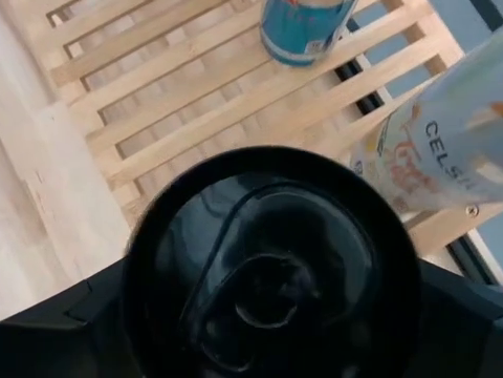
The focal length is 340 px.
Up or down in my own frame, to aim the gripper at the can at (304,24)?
Up
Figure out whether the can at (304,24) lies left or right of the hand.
right
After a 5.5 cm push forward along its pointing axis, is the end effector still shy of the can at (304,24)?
Yes
